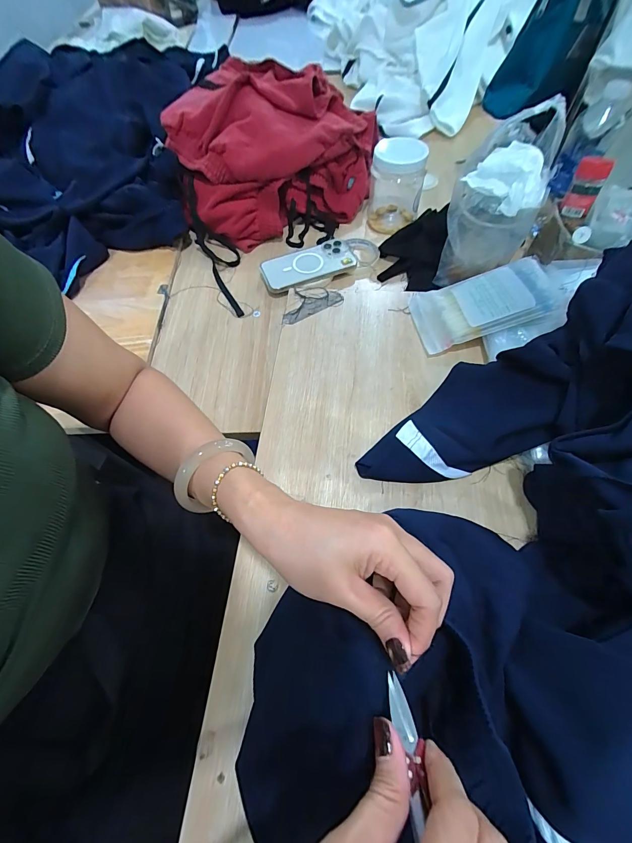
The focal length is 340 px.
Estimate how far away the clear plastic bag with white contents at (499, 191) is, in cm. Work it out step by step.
Edge pixels: (561, 96), (435, 285)
Real size: about 31.8 cm
Apparent size = sqrt((561 - 435)^2 + (285 - 96)^2) = 227 px
Distance from the camera = focal length * real size / apparent size = 340 * 31.8 / 227 = 47.6 cm
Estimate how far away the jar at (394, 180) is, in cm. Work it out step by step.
Edge pixels: (402, 137), (389, 235)
Real size: about 18.3 cm
Apparent size = sqrt((402 - 389)^2 + (235 - 137)^2) = 99 px
Distance from the camera = focal length * real size / apparent size = 340 * 18.3 / 99 = 62.8 cm
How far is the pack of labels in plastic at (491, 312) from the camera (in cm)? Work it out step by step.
Edge pixels: (415, 328), (549, 279)
Real size: about 19.5 cm
Apparent size = sqrt((549 - 415)^2 + (328 - 279)^2) = 143 px
Distance from the camera = focal length * real size / apparent size = 340 * 19.5 / 143 = 46.4 cm
